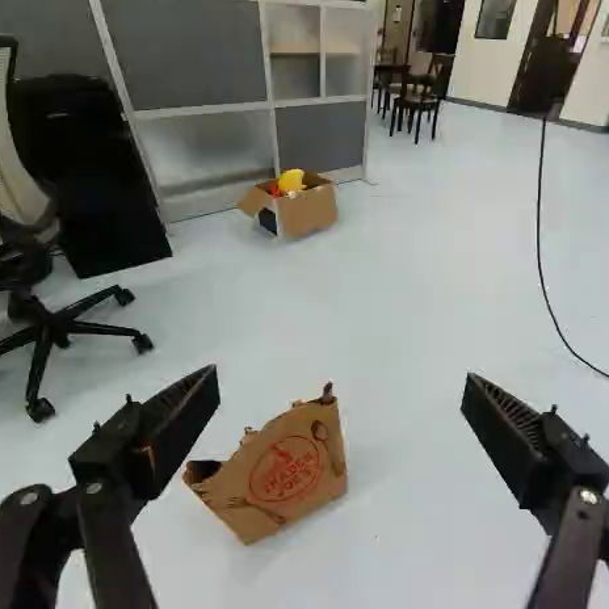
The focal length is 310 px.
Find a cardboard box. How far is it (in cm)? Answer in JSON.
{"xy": [309, 211], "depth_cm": 196.8}
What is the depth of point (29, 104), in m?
1.16
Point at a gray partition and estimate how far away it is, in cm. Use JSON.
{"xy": [184, 51], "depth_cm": 160.5}
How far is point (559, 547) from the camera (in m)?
0.09
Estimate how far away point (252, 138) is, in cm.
214.1
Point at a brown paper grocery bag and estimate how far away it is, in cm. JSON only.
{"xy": [282, 477], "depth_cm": 77.2}
